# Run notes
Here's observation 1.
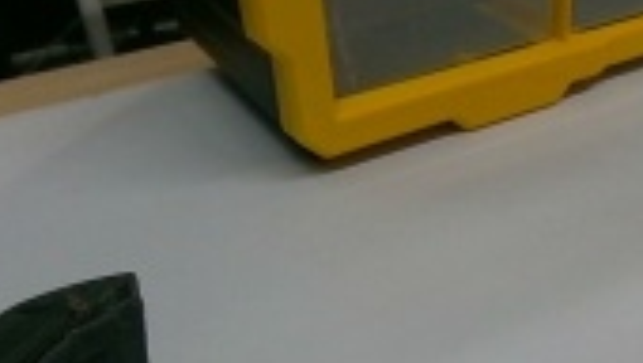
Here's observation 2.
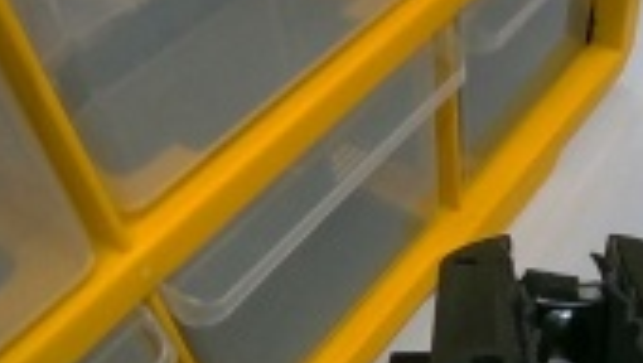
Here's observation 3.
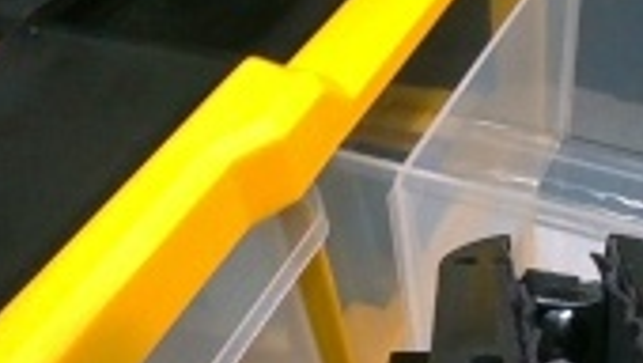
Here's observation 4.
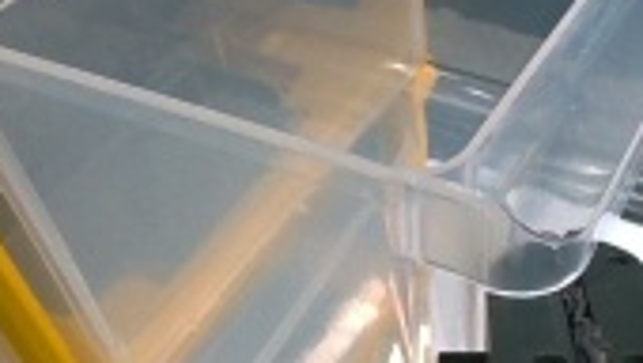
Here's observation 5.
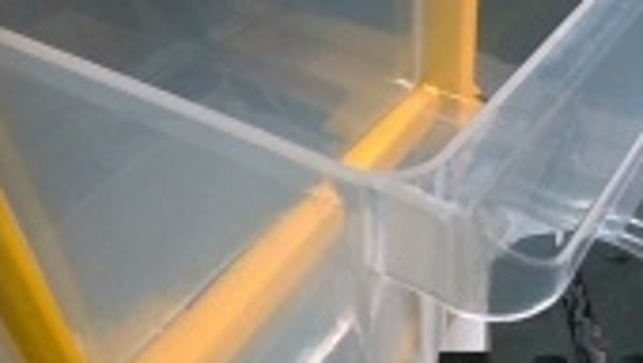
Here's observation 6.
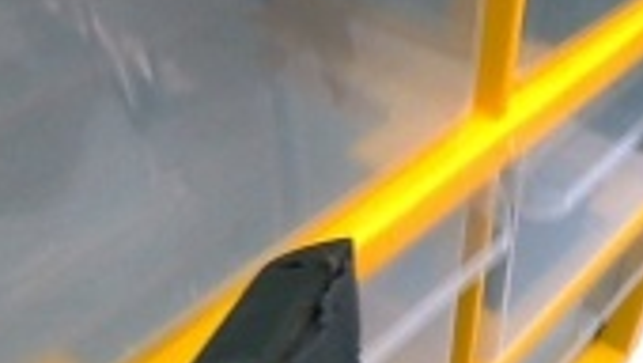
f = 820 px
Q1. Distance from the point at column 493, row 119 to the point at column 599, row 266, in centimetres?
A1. Approx. 12.2 cm.

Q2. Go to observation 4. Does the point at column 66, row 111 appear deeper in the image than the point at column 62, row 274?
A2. Nope.

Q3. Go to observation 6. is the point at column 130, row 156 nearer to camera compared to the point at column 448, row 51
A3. Yep.

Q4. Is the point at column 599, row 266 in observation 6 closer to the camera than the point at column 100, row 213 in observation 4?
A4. Nope.

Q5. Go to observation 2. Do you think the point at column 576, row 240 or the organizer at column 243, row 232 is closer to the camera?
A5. The organizer at column 243, row 232.

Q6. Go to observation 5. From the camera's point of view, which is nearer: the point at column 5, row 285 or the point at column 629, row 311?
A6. The point at column 629, row 311.

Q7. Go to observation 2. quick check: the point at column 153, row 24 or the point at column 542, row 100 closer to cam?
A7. The point at column 153, row 24.

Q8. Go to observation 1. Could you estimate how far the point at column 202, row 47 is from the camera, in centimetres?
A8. Approx. 42.1 cm.

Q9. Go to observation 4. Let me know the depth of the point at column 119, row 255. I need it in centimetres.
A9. Approx. 10.6 cm.

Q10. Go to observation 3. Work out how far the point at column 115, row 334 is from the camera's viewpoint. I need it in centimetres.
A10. Approx. 12.2 cm.

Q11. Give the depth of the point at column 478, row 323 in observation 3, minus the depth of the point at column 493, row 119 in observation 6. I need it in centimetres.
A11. -7.9 cm.

